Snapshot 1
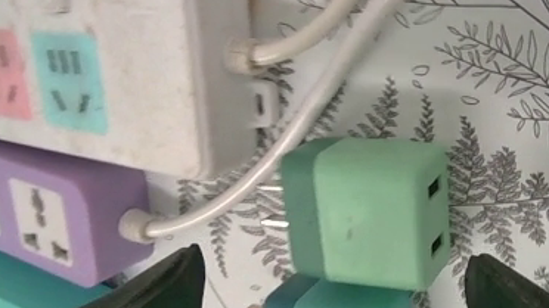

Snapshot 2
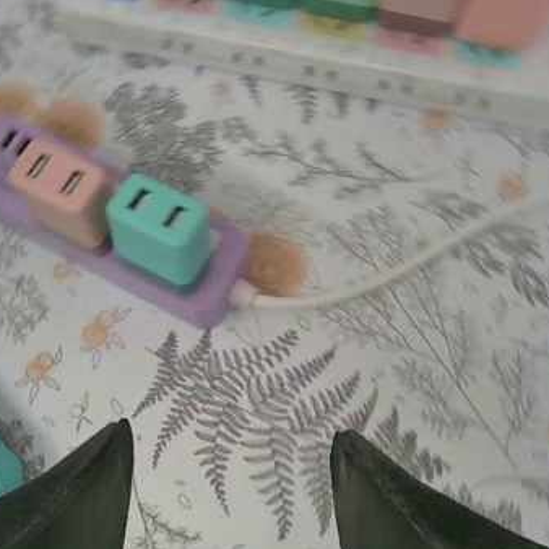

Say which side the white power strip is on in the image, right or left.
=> Right
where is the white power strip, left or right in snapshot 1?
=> Left
